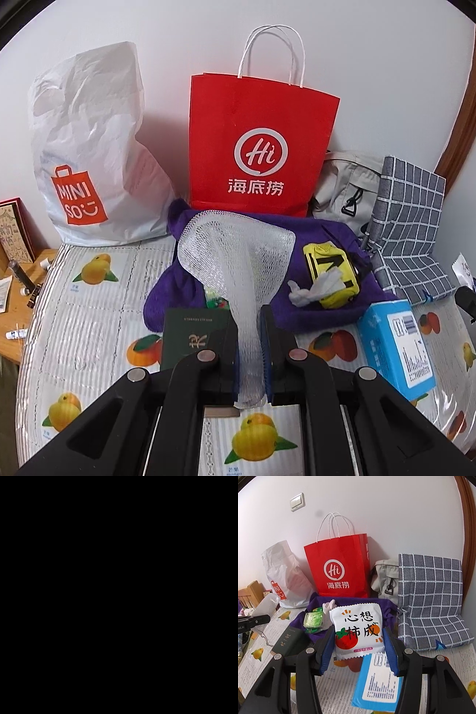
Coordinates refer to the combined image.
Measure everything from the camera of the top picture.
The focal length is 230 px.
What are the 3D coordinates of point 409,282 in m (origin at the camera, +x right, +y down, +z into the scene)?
(0.348, 0.085, 0.353)

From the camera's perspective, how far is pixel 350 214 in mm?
420

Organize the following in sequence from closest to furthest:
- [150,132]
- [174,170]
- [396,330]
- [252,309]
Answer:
[252,309] < [396,330] < [150,132] < [174,170]

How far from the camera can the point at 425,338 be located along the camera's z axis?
0.919 ft

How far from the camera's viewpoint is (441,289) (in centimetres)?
34.2

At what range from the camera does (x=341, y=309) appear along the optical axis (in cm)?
29.1

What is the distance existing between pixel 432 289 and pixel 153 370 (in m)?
0.54

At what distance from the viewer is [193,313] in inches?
9.25

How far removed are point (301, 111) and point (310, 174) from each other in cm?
11.6

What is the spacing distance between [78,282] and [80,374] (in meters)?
0.15

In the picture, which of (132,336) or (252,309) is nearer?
(252,309)

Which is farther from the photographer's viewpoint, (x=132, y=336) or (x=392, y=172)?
(x=392, y=172)

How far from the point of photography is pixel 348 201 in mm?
413

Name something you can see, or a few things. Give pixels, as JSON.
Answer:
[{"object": "purple cloth", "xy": [312, 307]}, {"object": "white foam net sleeve", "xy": [238, 263]}]

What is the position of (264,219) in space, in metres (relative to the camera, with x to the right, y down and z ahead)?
(0.049, -0.035, 0.413)

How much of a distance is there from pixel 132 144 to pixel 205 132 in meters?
0.11

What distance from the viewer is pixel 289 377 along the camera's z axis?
6.6 centimetres

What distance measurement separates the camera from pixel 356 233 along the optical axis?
43.6 centimetres
